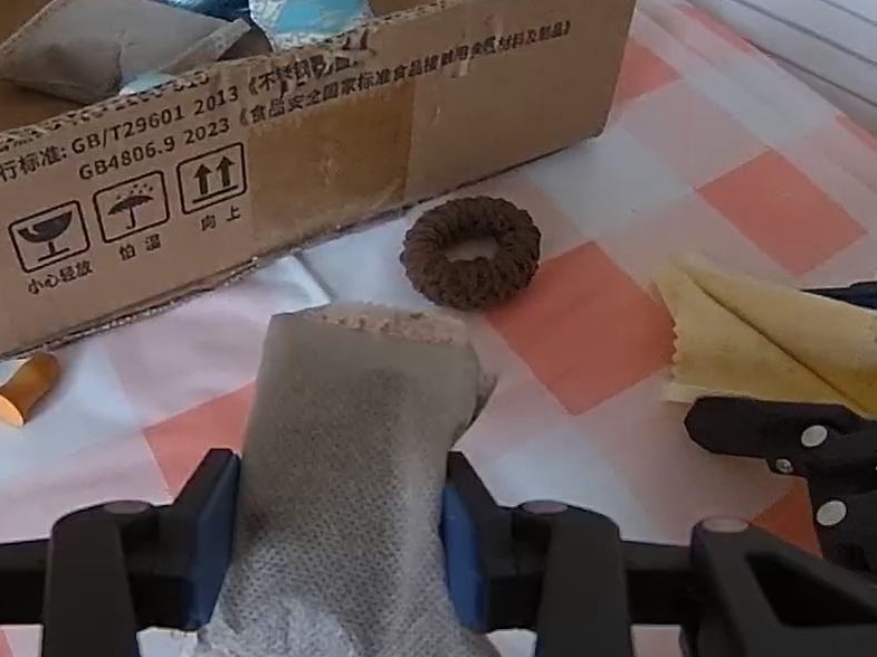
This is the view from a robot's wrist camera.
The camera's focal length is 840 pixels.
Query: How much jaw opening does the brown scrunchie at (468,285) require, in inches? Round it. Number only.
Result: 2
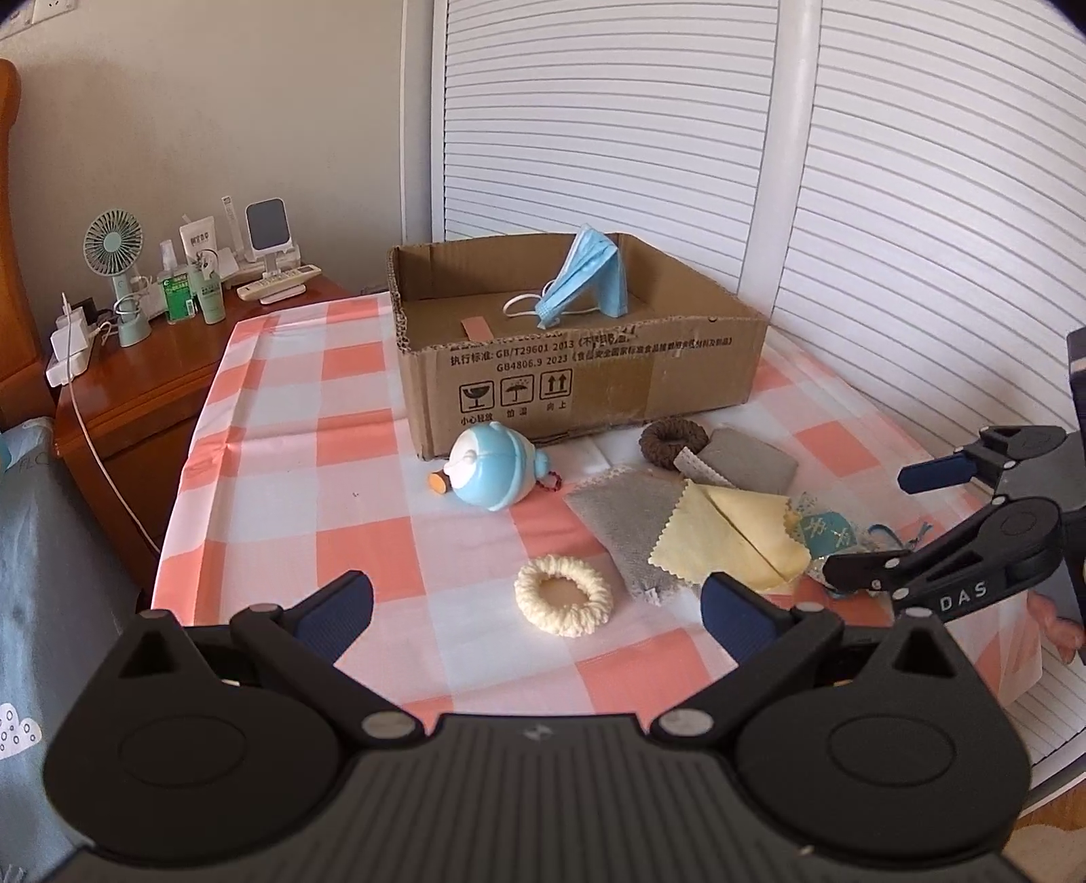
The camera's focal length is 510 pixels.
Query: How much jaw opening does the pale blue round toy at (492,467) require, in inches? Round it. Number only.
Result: 2
